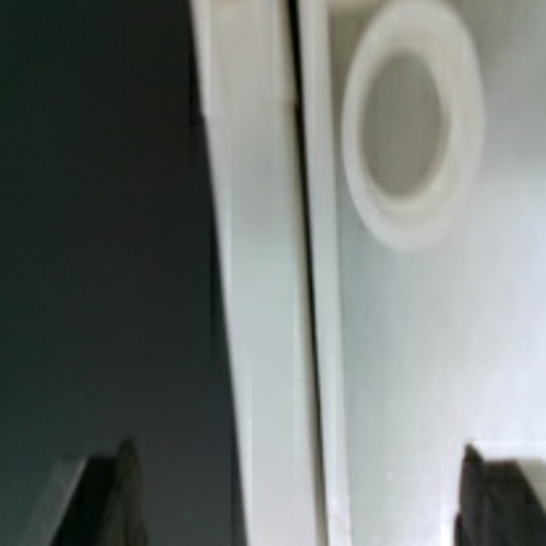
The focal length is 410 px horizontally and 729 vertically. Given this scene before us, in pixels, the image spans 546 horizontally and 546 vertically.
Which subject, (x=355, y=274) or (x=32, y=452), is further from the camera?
(x=32, y=452)

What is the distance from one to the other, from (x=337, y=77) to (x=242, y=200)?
0.03 m

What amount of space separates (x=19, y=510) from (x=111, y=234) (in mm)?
81

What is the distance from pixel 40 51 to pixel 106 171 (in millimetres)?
32

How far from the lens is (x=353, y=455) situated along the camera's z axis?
0.14 meters

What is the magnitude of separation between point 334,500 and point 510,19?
0.09 metres

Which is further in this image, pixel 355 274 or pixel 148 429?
pixel 148 429

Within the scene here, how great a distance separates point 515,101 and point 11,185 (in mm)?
167

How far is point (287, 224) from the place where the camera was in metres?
0.11

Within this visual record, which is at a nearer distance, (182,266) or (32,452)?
(182,266)

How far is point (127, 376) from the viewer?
155 millimetres

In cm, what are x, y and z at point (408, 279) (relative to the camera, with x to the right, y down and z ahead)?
(4.2, 0.1, 12.9)

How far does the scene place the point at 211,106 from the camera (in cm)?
10.8

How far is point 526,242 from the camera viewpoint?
0.399 feet

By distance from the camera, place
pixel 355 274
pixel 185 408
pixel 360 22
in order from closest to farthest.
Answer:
pixel 360 22
pixel 355 274
pixel 185 408

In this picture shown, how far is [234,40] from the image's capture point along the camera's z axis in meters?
0.10

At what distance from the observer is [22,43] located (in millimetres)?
144

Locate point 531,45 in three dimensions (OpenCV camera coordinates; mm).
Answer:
(72, -36, 115)

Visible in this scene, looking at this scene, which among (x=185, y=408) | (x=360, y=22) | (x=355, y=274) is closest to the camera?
(x=360, y=22)

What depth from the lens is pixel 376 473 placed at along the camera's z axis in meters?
0.14

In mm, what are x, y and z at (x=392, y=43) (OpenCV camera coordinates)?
(30, -32, 103)

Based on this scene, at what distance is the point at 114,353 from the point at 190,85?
63 mm

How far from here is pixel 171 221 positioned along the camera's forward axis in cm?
14.4
